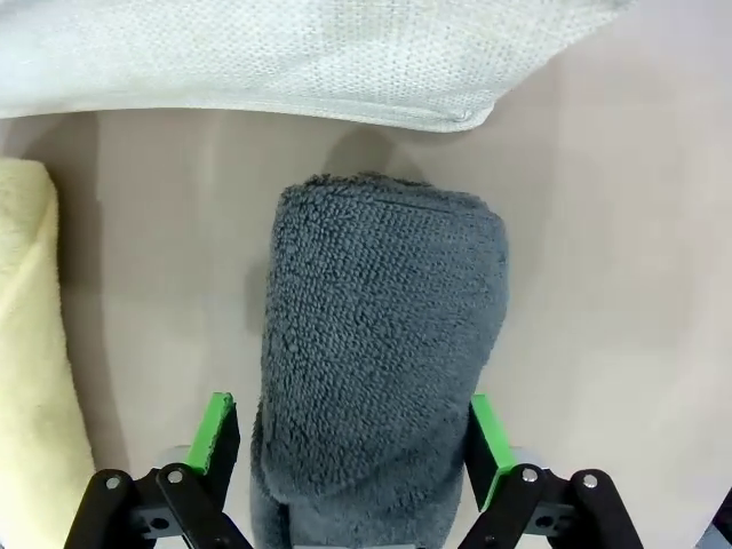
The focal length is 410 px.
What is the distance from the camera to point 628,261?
0.173m

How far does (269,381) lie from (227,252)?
85 mm

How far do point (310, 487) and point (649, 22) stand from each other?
0.799 feet

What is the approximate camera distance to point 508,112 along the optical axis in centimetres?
15.5

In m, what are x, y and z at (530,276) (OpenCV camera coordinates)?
(0.072, -0.002, 0.175)

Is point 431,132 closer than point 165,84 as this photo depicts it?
No

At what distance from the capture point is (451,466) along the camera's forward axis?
11.2cm

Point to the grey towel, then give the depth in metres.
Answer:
[383,343], 0.101 metres

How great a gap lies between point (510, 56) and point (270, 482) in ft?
0.410

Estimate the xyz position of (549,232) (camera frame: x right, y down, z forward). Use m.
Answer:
(0.080, -0.021, 0.170)

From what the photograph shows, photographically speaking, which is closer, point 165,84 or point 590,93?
point 165,84

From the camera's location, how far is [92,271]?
0.568 feet

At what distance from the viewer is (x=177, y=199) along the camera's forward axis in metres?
0.165

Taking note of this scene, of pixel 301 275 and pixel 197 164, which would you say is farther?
pixel 197 164

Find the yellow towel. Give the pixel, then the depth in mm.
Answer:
(29, 343), 132 mm

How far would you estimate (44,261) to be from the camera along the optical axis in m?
0.140

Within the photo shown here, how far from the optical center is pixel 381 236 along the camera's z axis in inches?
3.86

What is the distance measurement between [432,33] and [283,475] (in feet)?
0.374

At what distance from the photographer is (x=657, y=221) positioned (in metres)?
0.168
